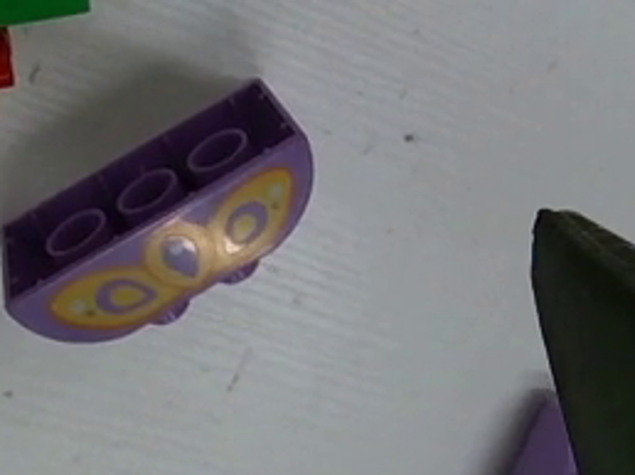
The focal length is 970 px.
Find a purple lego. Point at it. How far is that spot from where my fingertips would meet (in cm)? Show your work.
Where the fingertips would meet: pixel (242, 232), depth ≈ 14.9 cm
Purple lego: pixel (111, 259), depth ≈ 17.6 cm
Ahead = object depth - fingertip depth = 17.6 - 14.9 = 2.7 cm
Right of the fingertips ≈ -2.5 cm
Down from the fingertips ≈ 0.8 cm
Distance = √(ahead² + right² + down²) = √(2.7² + (-2.5)² + 0.8²) = 3.8 cm
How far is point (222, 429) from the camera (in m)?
0.24
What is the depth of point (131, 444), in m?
0.23
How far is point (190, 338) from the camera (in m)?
0.23
